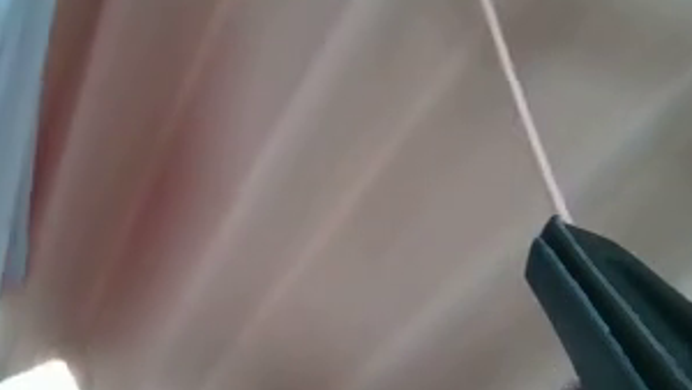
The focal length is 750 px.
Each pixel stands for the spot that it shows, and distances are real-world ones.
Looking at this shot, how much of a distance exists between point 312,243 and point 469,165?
0.637 feet

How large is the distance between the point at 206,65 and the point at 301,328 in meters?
0.38

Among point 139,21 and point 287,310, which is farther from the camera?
point 287,310

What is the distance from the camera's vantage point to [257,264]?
0.89 meters

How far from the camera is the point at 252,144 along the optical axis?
2.580 ft

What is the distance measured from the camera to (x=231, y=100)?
29.87 inches

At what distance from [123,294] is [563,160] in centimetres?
55.1

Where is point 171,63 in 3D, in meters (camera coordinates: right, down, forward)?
(-0.171, -0.129, 0.737)

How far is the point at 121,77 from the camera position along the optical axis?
75.1 cm

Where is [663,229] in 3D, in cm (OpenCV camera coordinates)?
(32.1, 3.9, 84.0)

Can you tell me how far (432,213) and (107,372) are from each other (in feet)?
1.83

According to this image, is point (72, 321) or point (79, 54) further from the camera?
point (72, 321)

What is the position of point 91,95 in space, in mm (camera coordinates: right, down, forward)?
(-265, -105, 766)

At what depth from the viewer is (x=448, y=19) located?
68.6cm

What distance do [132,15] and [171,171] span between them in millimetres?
181

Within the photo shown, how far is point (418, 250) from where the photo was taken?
857 mm

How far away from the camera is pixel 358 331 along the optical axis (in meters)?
0.95

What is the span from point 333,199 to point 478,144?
0.16 metres

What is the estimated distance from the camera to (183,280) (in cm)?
92.4

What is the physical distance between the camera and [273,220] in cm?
84.3
